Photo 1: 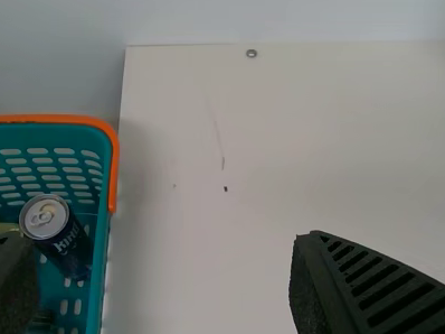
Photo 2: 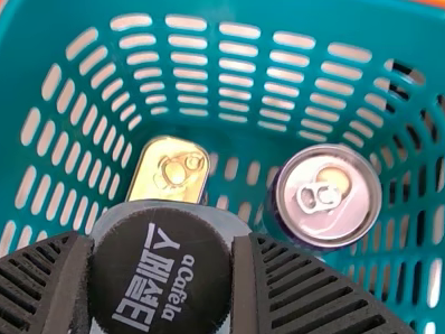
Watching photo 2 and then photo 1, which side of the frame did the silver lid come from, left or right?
right
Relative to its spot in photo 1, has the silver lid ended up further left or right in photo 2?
right
